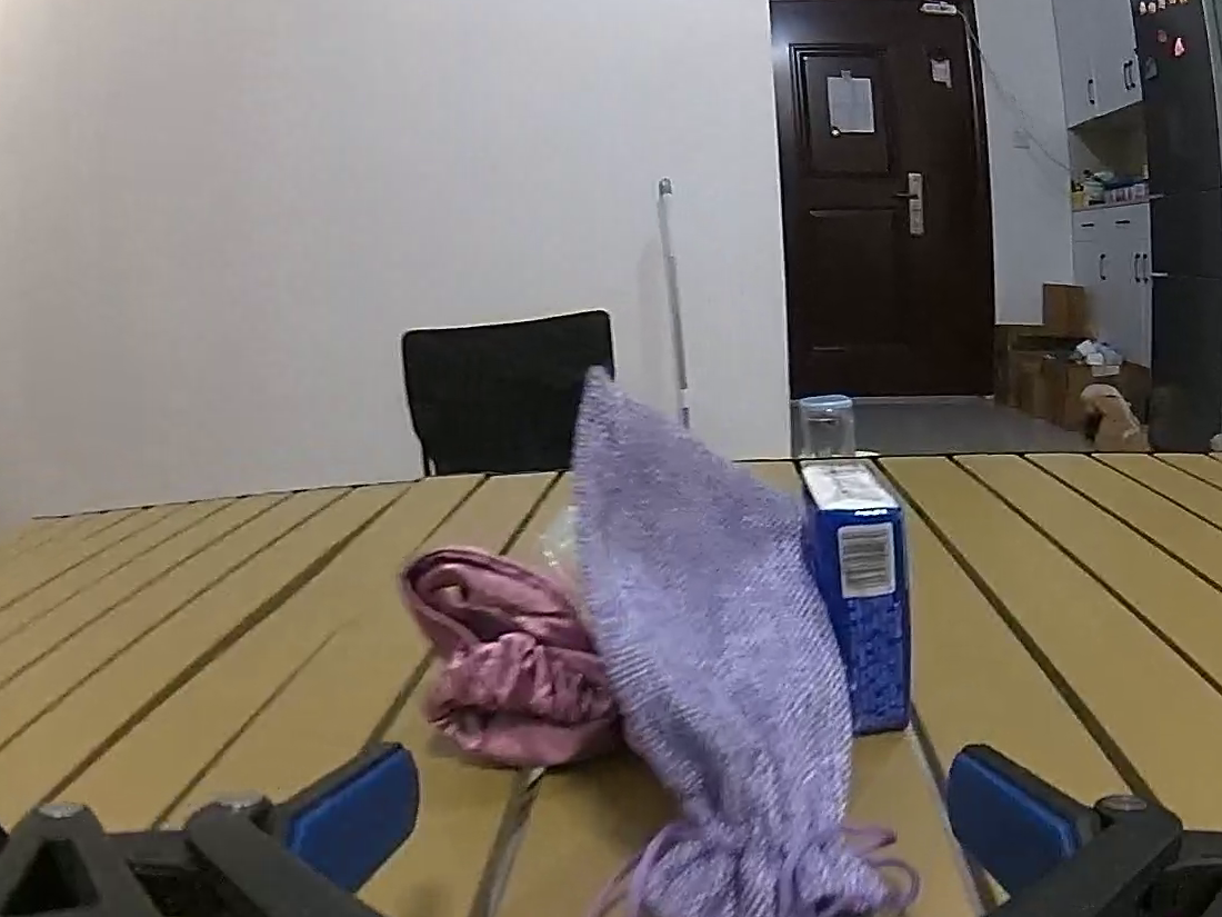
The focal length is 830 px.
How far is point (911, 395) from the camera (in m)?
4.044
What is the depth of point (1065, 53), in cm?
332.4
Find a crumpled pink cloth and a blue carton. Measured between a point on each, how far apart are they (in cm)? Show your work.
Crumpled pink cloth: pixel (508, 654), depth: about 23.6 cm
Blue carton: pixel (862, 598), depth: about 23.6 cm
Gap across the image: about 10.4 cm
Depth gap = 23.6 - 23.6 = 0.0 cm
Distance = sqrt(gap across the image^2 + depth gap^2) = sqrt(10.4^2 + 0.0^2) = 10.4 cm
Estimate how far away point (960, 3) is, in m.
3.380
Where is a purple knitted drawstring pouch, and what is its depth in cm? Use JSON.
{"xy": [719, 643], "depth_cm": 19.0}
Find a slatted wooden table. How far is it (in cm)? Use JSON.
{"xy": [1185, 643], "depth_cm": 28.8}
